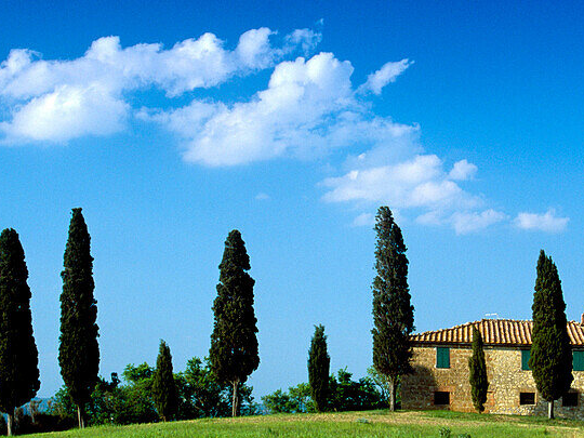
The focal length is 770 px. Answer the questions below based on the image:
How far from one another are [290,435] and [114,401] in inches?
1216

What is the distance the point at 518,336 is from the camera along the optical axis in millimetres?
55608

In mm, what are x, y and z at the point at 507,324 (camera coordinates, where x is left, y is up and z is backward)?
(-16681, -8241, -58681)

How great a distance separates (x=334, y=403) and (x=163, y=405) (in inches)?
556

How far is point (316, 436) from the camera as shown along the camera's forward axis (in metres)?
38.9

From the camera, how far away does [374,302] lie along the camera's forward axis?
178ft

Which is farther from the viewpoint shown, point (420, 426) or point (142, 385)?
point (142, 385)

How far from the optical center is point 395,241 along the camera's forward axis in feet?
180

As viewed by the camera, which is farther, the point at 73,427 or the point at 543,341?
the point at 73,427

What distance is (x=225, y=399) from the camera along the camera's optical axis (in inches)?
2652

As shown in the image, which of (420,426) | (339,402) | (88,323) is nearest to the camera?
(420,426)

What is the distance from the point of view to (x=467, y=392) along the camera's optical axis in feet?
182

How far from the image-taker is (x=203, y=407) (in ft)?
218

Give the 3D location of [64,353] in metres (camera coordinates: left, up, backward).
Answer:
(14.19, -8.46, -49.22)

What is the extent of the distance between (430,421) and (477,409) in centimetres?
1042

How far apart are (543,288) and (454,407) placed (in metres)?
11.9

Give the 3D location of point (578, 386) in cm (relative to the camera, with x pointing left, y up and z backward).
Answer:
(-2048, -1204, -5400)

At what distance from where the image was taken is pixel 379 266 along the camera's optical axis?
2161 inches

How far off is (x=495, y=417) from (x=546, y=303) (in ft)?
26.6

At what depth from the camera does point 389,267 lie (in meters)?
54.5

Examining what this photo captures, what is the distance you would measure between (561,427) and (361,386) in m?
24.0

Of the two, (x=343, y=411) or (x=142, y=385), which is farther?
(x=142, y=385)

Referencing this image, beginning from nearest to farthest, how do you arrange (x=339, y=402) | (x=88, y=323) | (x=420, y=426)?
1. (x=420, y=426)
2. (x=88, y=323)
3. (x=339, y=402)
